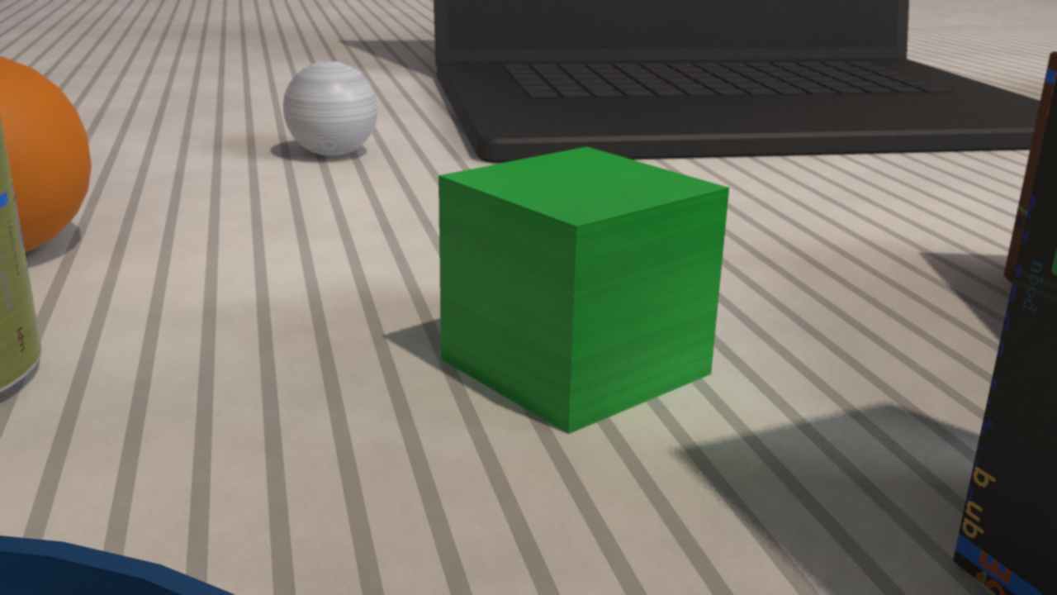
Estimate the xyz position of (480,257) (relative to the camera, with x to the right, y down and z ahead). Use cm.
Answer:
(-1.2, -1.0, 26.1)

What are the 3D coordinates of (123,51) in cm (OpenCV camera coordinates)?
(-31.1, -18.9, 78.0)

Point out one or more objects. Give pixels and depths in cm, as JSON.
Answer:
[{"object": "ball", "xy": [329, 108], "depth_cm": 46.9}]

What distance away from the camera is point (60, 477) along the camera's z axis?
227 mm

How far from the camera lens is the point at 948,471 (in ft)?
0.778

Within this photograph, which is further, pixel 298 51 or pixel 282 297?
pixel 298 51

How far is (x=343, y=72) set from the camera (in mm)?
476

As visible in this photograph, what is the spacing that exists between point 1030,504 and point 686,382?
4.10 inches

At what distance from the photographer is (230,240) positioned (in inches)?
14.91

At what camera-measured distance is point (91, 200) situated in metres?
0.421

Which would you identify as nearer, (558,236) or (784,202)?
(558,236)

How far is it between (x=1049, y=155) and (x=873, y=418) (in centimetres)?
10.5

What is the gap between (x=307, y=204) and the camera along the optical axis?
1.385 ft

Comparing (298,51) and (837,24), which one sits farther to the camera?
(298,51)

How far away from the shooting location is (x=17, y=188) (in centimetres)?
32.4

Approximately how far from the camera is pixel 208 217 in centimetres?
40.3

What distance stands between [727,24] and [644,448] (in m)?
0.544

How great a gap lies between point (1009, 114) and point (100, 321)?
0.486 m
